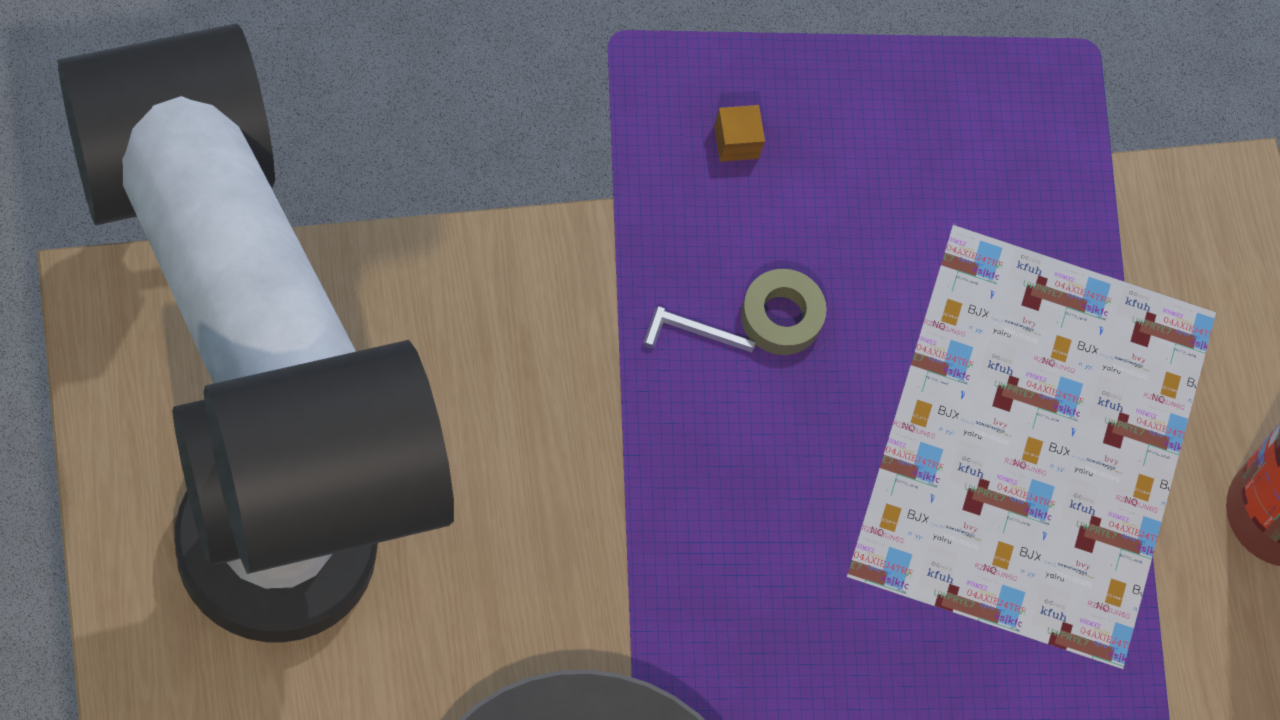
### Could you estimate how far the block at pixel (x=739, y=133) is from the camera? (in metres) No need to be exact.
2.4 metres.

### What's the spatial distance between the hex key at pixel (x=692, y=327) and the spot at (x=900, y=682)? (in metres) No need to be exact.
0.3 metres.

### Range to the spot at (x=954, y=477)? (in metres) No need to be exact.
2.3 metres.

